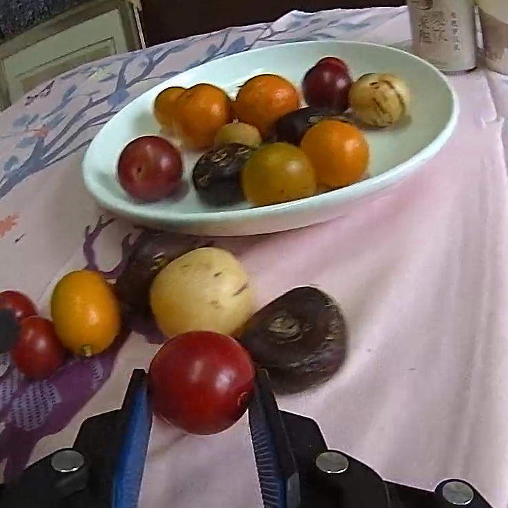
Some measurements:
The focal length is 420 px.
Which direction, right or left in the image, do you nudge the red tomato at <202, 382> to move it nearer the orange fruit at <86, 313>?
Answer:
Left.
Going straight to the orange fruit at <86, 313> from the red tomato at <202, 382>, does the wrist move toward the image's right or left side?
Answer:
Left.
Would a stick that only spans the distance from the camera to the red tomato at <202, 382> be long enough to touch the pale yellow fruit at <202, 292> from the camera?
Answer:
No.
